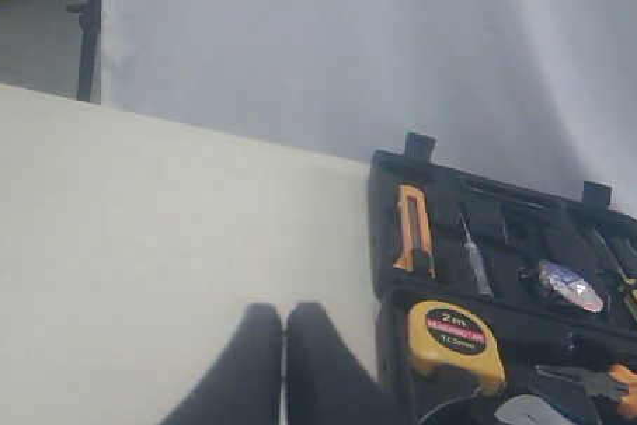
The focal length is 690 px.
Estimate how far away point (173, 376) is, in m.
0.386
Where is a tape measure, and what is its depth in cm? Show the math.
Position in the image: (446, 335)
Edge pixels: (409, 330), (500, 359)
Size in the image = sqrt((500 - 409)^2 + (359 - 330)^2) = 96 px
True size: about 5.3 cm
Distance = focal length * true size / size in the image = 690 * 5.3 / 96 = 38.1 cm
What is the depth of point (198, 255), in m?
0.485
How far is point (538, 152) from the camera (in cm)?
70.3
